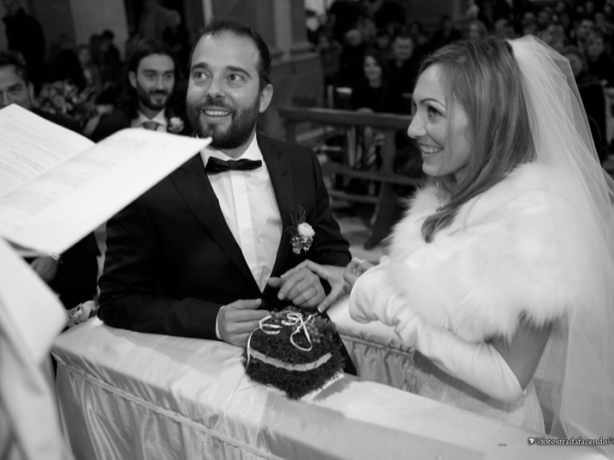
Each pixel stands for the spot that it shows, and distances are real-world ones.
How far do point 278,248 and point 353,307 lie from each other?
0.49m

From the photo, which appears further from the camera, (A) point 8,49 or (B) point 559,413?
(A) point 8,49

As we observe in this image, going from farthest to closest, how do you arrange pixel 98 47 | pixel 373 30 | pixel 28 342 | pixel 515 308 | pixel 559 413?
1. pixel 373 30
2. pixel 98 47
3. pixel 559 413
4. pixel 515 308
5. pixel 28 342

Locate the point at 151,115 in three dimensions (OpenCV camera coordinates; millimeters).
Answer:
(-1160, -858, 4375)

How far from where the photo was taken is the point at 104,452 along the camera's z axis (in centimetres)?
195

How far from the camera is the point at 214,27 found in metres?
2.01

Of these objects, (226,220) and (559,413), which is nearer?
(559,413)

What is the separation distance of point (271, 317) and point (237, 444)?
13.9 inches

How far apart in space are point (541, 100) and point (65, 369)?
1.74 metres

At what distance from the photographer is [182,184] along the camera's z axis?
1926 mm

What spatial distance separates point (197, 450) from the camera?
1.68 m

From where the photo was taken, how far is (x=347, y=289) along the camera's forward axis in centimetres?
209

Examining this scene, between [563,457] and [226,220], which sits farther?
[226,220]

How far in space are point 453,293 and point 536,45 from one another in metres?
0.76

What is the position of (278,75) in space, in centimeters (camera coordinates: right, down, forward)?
(-48, -255, 966)

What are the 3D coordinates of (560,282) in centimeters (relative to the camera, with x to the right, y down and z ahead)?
(58, 12, 134)

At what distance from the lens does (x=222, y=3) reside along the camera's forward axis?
30.7 ft

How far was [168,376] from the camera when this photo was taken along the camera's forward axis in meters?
1.73

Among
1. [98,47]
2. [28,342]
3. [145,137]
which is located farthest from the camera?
[98,47]

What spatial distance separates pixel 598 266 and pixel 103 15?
1145cm

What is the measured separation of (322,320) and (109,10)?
11.2 metres

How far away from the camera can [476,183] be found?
5.22 feet

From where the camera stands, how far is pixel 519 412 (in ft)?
5.65
